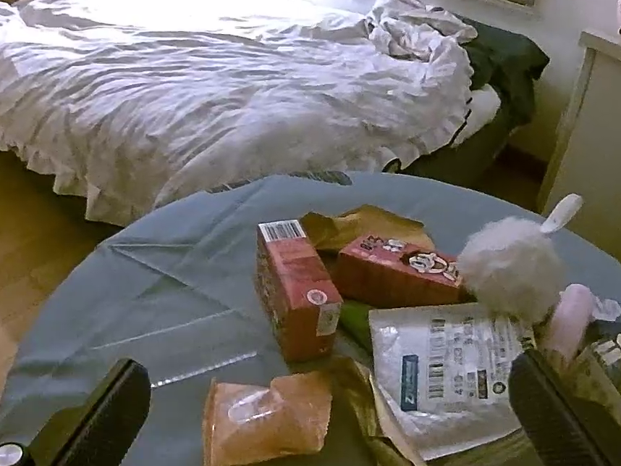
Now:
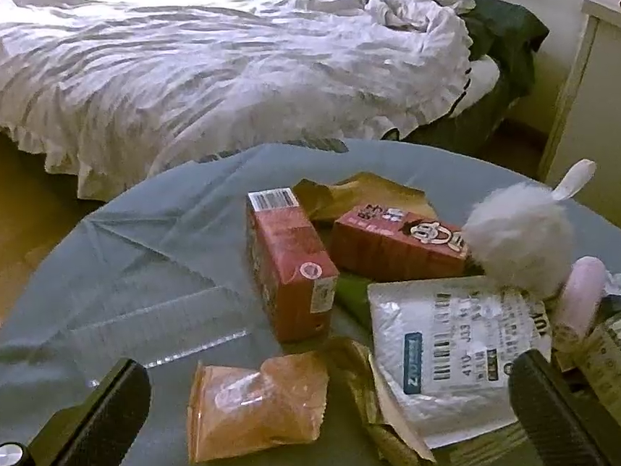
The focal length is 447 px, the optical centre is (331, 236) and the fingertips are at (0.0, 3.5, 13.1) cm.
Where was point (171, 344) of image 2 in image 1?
[187, 362]
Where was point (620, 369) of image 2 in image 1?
[605, 389]
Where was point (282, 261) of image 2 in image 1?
[291, 289]
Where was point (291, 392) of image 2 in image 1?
[298, 407]
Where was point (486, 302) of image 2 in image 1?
[478, 327]
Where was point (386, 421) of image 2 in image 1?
[385, 435]
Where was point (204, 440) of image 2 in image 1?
[218, 449]
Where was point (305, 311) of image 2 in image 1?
[311, 334]
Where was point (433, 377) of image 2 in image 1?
[428, 396]
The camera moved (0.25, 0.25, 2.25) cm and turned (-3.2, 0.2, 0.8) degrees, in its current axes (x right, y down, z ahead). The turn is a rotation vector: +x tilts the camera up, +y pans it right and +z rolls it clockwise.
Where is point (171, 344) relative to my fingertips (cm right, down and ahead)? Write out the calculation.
Same point in image 1: (187, 362)
Lens distortion: large, but it mostly cancels out here
Corrected for the turn = (187, 362) rotated by (3.2, -0.2, -0.8) degrees = (189, 338)
Shift in x = 189 − 171 = 18 px
Pixels from centre = 189 − 331 = -142 px
Depth = (focal length × move right − pixels from centre × move ahead) ÷ shift = (447 × 0.25 − (-142) × 2.25) ÷ 18 = (111.75 − (-319.5)) ÷ 18 = 431.25 ÷ 18 = 24.0 cm
Right of the camera ≈ -9.1 cm
Down from the camera ≈ 6.2 cm
From the fingertips = (right, down, depth) − fingertips = (-9.1, 6.2, 24.0) − (0.0, 3.5, 13.1) = (-9.1, 2.7, 10.9) cm
Between the fingers? no
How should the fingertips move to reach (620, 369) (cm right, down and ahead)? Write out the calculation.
Same point in image 1: (605, 389)
Lens distortion: too large to triangulate
Estimated depth ≈ 21.3 cm
Right of the camera ≈ 16.9 cm
Down from the camera ≈ 7.8 cm
From the fingertips = (right, down, depth) − fingertips = (16.9, 7.8, 21.3) − (0.0, 3.5, 13.1) = (16.9, 4.3, 8.2) cm
Between the fingers? no
